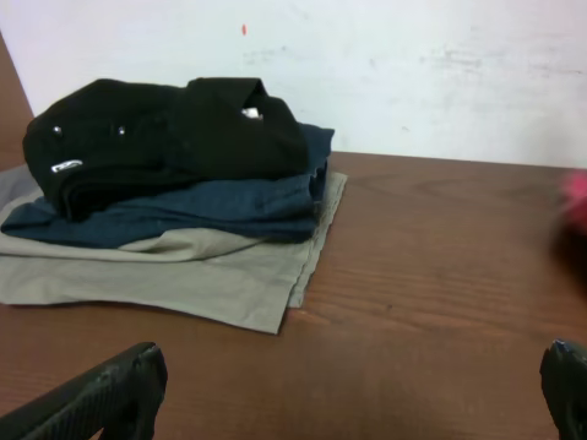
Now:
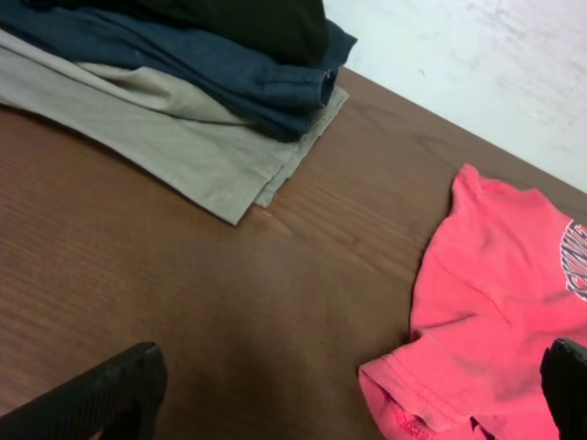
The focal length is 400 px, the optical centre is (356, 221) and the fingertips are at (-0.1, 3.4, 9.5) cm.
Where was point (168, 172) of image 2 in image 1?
[208, 309]
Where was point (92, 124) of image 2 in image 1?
[140, 292]
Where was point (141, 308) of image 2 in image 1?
[217, 436]
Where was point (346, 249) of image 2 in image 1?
[382, 318]
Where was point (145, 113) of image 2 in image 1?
[178, 266]
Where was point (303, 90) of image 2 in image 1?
[295, 198]
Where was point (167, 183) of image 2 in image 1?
[210, 318]
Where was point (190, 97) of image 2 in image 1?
[209, 239]
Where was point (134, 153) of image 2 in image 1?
[177, 304]
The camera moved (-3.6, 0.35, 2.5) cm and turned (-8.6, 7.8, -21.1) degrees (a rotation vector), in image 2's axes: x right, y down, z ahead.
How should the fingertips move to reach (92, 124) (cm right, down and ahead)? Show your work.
Same point in image 1: (140, 292)
Lens distortion: small
With the camera's turn undone = (140, 292) rotated by (8.6, -7.8, 21.1) degrees = (64, 136)
Shift in x = 64 − 92 = -28 px
Pixels from centre = 64 − 356 = -292 px
Depth = (focal length × move right − pixels from centre × move ahead) / shift = (400 × (-3.6) − (-292) × 2.5) / (-28) = (-1440 − (-730)) / (-28) = -710 / (-28) = 25.4 cm
Right of the camera ≈ -17.0 cm
Down from the camera ≈ -6.2 cm
Offset = (right, down, depth) − fingertips = (-17.0, -6.2, 25.4) − (-0.1, 3.4, 9.5) = (-16.9, -9.6, 15.9) cm
Is that point where the fingertips would close? no
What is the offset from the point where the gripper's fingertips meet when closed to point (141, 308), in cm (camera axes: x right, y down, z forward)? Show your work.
Same point in image 1: (217, 436)
Lens distortion: small
With the camera's turn undone = (217, 436) rotated by (8.6, -7.8, 21.1) degrees = (104, 304)
Shift in x = 104 − 141 = -37 px
Pixels from centre = 104 − 356 = -252 px
Depth = (focal length × move right − pixels from centre × move ahead) / shift = (400 × (-3.6) − (-252) × 2.5) / (-37) = (-1440 − (-630)) / (-37) = -810 / (-37) = 21.9 cm
Right of the camera = (x − centre x) × depth / focal length = (141 − 356) × 21.9 / 400 = -11.8 cm
Down from the camera = (y − centre y) × depth / focal length = (308 − 221) × 21.9 / 400 = 4.8 cm
Offset = (right, down, depth) − fingertips = (-11.8, 4.8, 21.9) − (-0.1, 3.4, 9.5) = (-11.7, 1.4, 12.4) cm
Is that point where the fingertips would close? no
